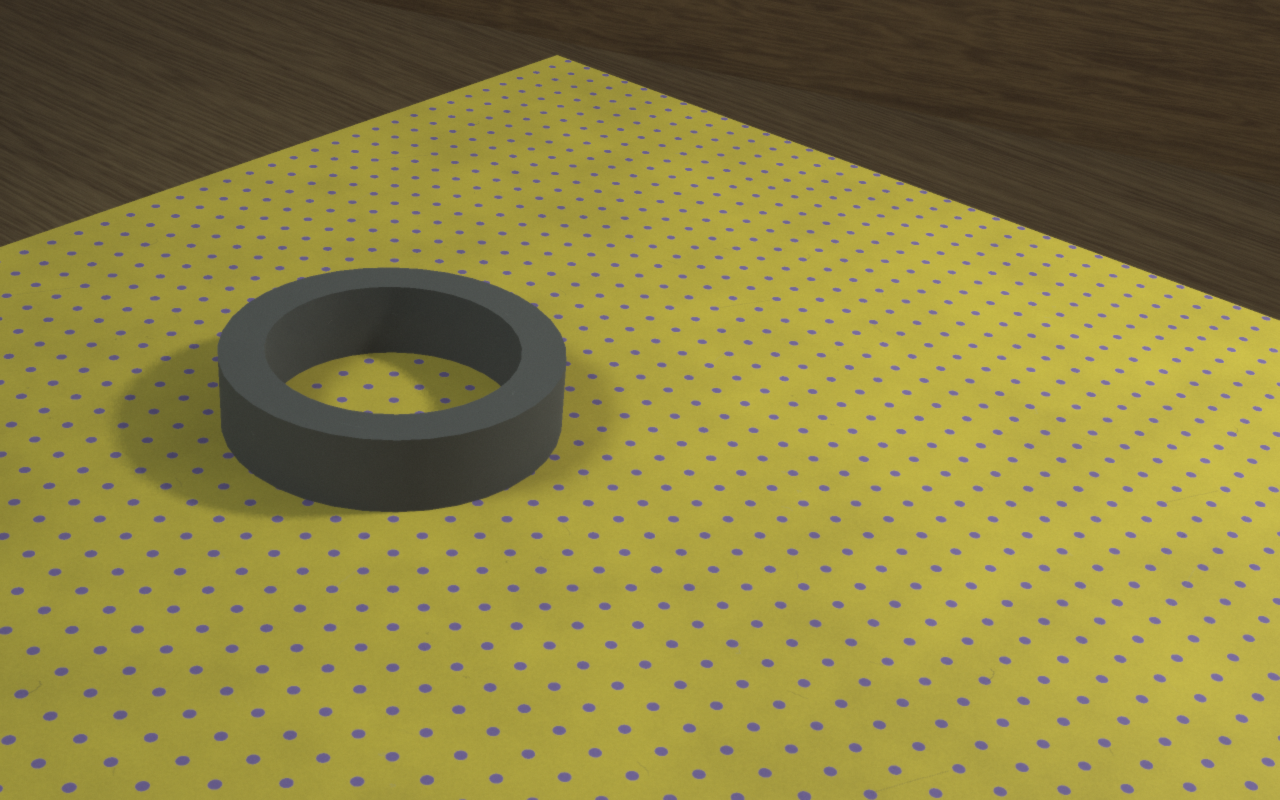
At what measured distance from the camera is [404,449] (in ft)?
1.559

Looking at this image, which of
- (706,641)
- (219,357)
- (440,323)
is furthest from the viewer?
(440,323)

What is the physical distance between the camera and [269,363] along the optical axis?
20.57 inches

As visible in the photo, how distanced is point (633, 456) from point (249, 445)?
113mm

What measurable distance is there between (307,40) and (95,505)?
2683 millimetres

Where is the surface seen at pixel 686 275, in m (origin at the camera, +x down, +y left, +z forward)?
(-0.045, -0.017, 0.625)

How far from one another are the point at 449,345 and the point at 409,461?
0.284ft

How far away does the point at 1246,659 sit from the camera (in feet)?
1.512

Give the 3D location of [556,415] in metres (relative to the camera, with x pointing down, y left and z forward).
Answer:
(0.005, 0.025, 0.513)

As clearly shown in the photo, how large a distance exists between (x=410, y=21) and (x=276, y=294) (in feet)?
8.955

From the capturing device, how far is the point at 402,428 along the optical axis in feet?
1.569

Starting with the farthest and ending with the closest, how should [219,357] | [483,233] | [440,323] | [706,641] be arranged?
1. [483,233]
2. [440,323]
3. [219,357]
4. [706,641]

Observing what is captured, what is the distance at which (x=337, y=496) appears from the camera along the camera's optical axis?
0.483 meters

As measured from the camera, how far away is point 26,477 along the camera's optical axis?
0.485 m

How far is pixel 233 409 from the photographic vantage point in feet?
1.619

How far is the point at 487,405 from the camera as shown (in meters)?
0.492

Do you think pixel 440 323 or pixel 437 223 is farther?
pixel 437 223

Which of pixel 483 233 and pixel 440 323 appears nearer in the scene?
pixel 440 323

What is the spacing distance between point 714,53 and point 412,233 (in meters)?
2.495

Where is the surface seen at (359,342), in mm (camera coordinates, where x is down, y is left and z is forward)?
(-18, 90, 555)

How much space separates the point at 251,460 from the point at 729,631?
0.147m

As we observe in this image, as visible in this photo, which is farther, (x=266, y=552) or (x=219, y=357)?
(x=219, y=357)

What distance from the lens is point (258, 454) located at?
490mm
